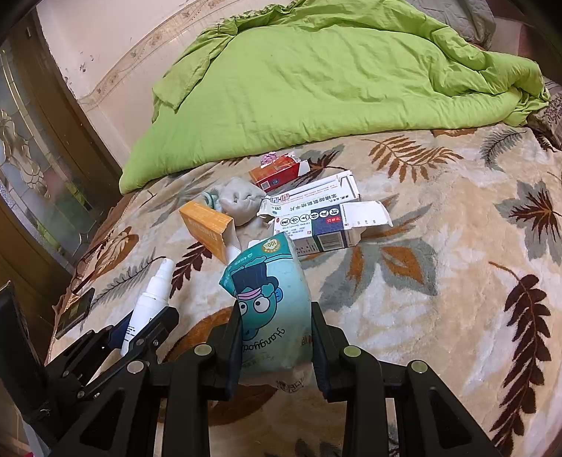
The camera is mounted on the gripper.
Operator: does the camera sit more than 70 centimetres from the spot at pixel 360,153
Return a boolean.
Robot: False
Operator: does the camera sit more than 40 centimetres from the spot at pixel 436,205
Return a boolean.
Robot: False
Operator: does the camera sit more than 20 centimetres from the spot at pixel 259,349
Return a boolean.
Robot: False
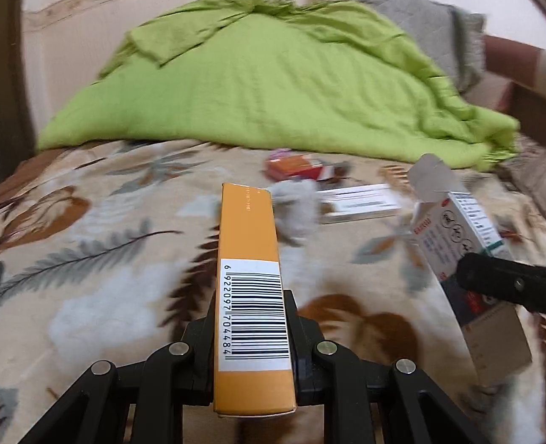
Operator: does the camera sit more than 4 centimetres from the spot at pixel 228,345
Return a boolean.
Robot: True
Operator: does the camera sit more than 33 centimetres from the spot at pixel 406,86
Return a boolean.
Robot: True
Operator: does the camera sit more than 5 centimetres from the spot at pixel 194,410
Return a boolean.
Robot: True
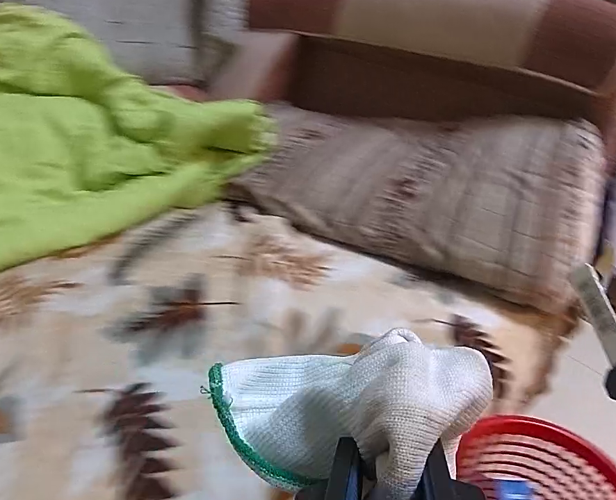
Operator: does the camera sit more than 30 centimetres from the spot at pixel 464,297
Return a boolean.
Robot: True
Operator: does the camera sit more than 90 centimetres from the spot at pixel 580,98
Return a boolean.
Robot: False
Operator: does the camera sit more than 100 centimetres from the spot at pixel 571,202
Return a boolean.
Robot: False
